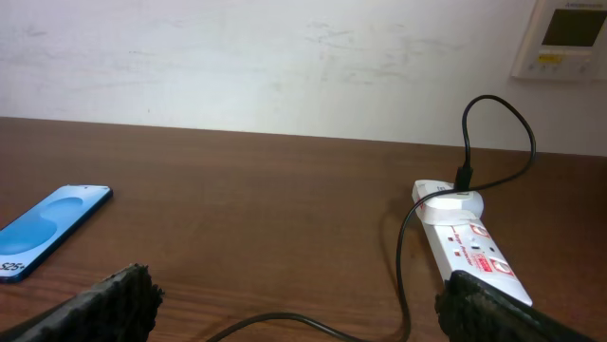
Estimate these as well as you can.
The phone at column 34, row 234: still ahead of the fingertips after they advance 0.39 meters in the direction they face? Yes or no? No
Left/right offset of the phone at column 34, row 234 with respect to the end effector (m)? Left 0.298 meters
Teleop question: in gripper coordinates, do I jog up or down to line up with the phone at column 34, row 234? Down
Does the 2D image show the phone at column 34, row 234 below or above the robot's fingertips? Above
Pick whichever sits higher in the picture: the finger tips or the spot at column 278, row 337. The finger tips
